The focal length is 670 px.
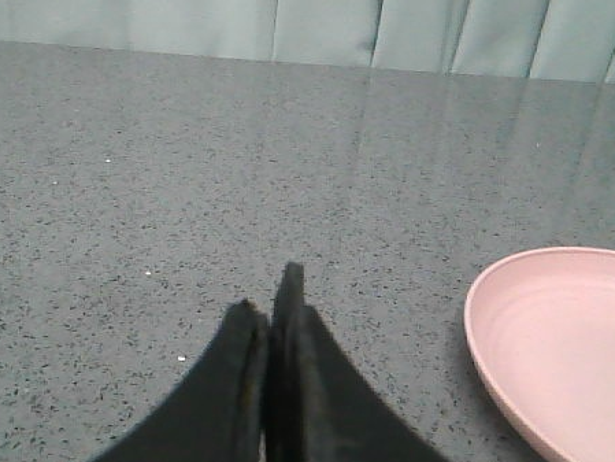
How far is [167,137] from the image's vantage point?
1.817 ft

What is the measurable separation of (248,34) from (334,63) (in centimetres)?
10.5

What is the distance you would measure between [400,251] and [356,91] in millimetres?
306

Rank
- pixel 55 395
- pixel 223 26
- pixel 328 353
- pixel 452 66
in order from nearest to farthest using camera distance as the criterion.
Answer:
pixel 328 353 → pixel 55 395 → pixel 223 26 → pixel 452 66

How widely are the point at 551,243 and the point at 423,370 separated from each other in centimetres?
17.9

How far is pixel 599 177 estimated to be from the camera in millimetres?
580

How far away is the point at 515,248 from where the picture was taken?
46.1cm

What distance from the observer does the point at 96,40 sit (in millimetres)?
736

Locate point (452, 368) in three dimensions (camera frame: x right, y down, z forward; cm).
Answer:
(7.4, 7.0, 35.1)

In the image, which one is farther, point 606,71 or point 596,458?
point 606,71

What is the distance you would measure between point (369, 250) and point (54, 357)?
204 mm

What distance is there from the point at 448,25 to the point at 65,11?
1.404ft

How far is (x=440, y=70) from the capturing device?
2.604 feet

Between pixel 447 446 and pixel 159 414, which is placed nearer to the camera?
pixel 159 414

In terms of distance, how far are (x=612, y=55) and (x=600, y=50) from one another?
18 mm

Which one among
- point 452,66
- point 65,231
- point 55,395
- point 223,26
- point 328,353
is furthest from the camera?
point 452,66

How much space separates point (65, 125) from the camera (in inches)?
21.77

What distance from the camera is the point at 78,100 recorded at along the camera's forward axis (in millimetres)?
602

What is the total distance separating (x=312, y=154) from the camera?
1.832 ft

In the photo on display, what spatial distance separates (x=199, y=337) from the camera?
0.35 meters

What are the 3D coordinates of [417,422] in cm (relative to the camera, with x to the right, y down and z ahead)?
(5.0, 8.8, 31.6)

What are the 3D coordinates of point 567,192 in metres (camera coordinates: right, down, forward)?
(0.207, -0.031, 0.546)

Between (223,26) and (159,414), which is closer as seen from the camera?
(159,414)
